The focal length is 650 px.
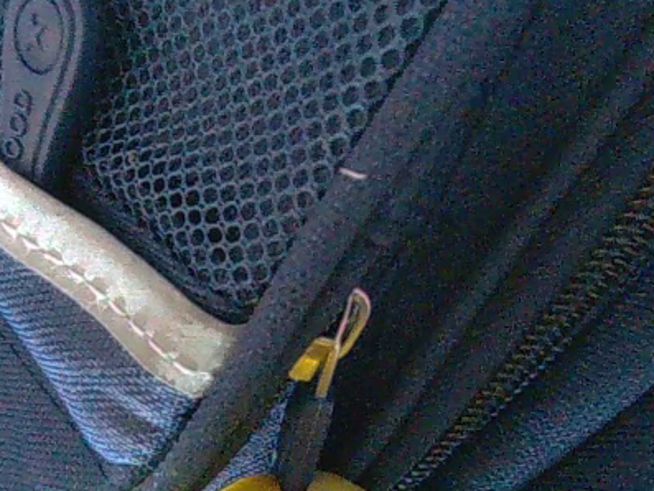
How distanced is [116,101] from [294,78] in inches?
0.97

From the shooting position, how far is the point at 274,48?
7.3cm

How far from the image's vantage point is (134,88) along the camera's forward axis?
0.080 metres

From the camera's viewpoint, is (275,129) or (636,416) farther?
(636,416)

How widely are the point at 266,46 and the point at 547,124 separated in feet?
0.124

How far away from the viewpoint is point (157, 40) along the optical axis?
0.079m

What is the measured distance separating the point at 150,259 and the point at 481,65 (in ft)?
0.144

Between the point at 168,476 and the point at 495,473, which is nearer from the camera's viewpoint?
the point at 168,476

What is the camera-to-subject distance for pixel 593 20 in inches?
3.20

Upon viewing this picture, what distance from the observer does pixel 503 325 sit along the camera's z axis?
0.093 meters

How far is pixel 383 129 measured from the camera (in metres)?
0.068

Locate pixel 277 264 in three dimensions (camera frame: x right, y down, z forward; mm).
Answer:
(-6, 2, 74)

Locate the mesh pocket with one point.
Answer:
[254, 83]

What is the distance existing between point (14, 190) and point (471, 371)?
0.220 ft

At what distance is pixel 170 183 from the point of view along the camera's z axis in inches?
3.10

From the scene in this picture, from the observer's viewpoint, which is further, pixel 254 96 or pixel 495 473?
pixel 495 473

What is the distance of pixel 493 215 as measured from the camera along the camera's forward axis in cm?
8.9

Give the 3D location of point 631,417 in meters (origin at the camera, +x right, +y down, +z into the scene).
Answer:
(0.046, 0.026, 0.099)
